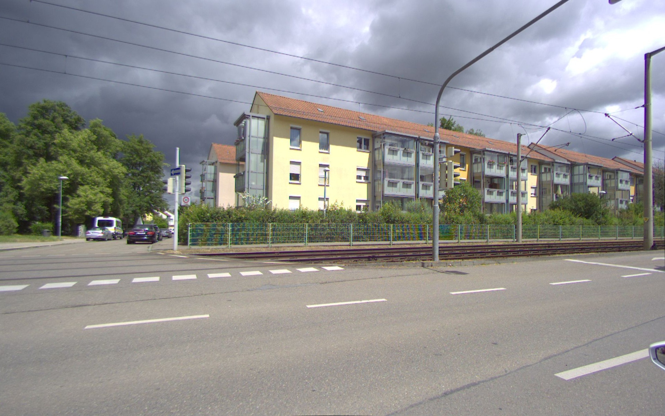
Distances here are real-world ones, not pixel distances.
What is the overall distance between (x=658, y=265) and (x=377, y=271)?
9.67 meters

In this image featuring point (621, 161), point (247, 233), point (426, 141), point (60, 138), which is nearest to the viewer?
point (247, 233)

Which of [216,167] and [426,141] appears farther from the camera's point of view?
[216,167]

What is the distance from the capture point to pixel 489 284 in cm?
758

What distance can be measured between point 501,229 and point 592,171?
3089cm

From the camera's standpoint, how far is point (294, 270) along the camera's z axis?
8538 millimetres

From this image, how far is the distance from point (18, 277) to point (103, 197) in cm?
4387

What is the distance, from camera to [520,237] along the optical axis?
23.5m

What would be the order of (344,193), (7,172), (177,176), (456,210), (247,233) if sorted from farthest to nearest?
1. (7,172)
2. (344,193)
3. (456,210)
4. (247,233)
5. (177,176)

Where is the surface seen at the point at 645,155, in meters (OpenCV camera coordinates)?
(15.49, -2.66, 17.04)

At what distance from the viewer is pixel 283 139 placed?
26.2 m

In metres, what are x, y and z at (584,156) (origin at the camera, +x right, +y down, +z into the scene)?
(36.17, -7.57, 49.54)

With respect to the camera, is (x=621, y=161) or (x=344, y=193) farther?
(x=621, y=161)

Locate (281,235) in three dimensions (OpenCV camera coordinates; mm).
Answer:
(-2910, 1324, 18545)

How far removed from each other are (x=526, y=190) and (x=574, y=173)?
7066 millimetres

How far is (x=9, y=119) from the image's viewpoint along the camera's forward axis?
51.2 meters

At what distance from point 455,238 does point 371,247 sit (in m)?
7.26

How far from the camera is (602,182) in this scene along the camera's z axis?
46762 millimetres

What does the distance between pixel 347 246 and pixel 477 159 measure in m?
26.2

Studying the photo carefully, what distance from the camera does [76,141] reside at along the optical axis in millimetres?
43433

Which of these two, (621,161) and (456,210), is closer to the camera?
(456,210)

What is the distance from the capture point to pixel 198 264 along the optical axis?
30.6 feet

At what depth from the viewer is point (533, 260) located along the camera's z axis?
11.5m
